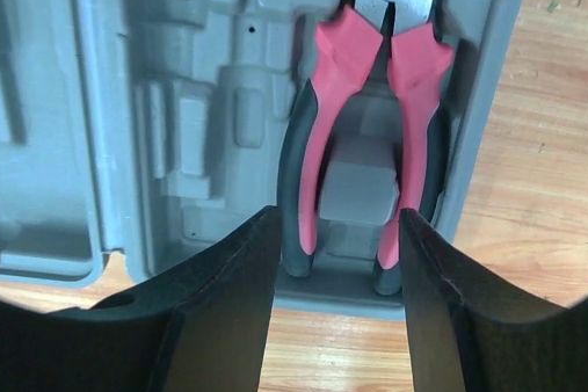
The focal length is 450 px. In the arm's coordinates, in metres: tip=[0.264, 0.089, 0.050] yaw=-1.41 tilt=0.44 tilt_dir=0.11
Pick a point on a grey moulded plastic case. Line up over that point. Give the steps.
Grey moulded plastic case: pixel (157, 13)
Spot straight below the gripper: (339, 192)
Error right in the image ≈ -0.059 m
Error up in the image ≈ 0.063 m
Image right, in the arm's axes = (cos(yaw), sin(yaw)) = (cos(-1.41), sin(-1.41)) = (0.160, -0.987)
Image up, in the arm's axes = (-sin(yaw), cos(yaw)) = (0.987, 0.160)
Move = error right × image right + error up × image up = -0.059 × (0.160, -0.987) + 0.063 × (0.987, 0.160) = (0.053, 0.068) m
Goal = tip + move = (0.264, 0.089) + (0.053, 0.068) = (0.317, 0.157) m
Length of the move = √(0.053² + 0.068²) = 0.086 m
Lined up before moving (within 0.02 m)? 0.086 ≥ 0.02, so no
